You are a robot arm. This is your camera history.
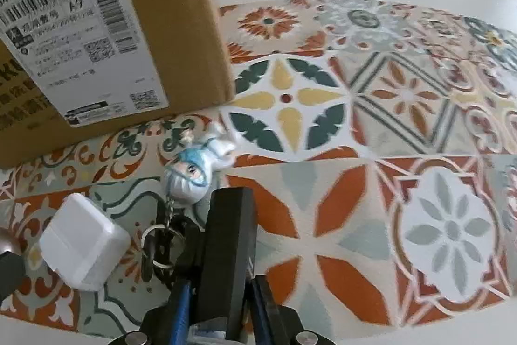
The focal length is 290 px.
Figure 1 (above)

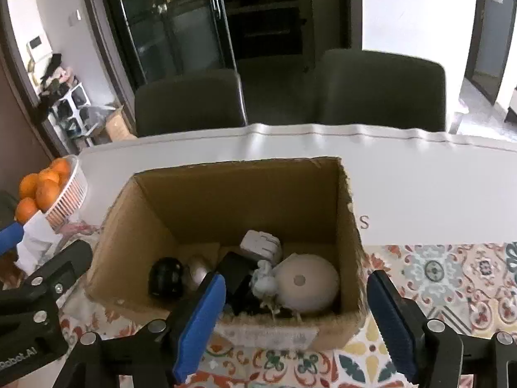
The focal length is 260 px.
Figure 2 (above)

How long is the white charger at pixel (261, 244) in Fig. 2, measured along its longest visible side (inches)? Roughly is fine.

I make the white charger at pixel (261, 244) in Fig. 2 about 2 in.

